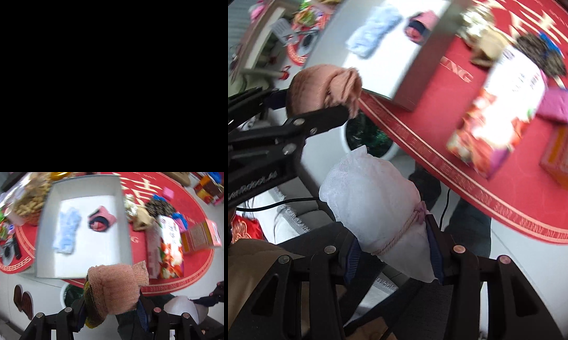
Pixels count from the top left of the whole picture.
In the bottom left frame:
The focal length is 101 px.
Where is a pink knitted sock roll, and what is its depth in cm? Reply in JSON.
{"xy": [117, 290], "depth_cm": 9.1}
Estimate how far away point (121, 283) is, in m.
0.093
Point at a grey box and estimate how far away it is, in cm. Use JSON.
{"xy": [125, 231], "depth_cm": 21.0}
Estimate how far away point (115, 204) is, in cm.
29.9
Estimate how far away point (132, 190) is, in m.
0.316
